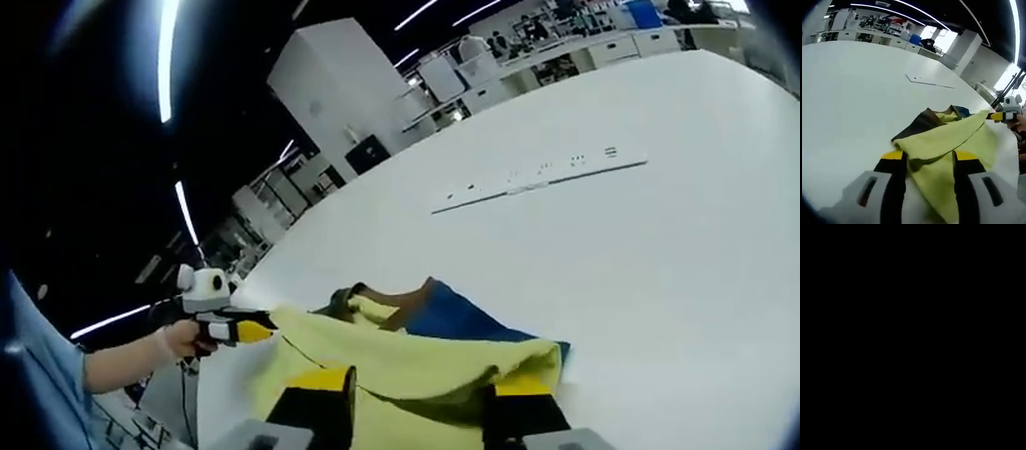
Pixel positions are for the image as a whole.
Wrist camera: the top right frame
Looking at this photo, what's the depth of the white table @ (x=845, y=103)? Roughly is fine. 160mm
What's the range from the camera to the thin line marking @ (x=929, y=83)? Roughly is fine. 386mm
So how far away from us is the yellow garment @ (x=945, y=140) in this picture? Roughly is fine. 175mm
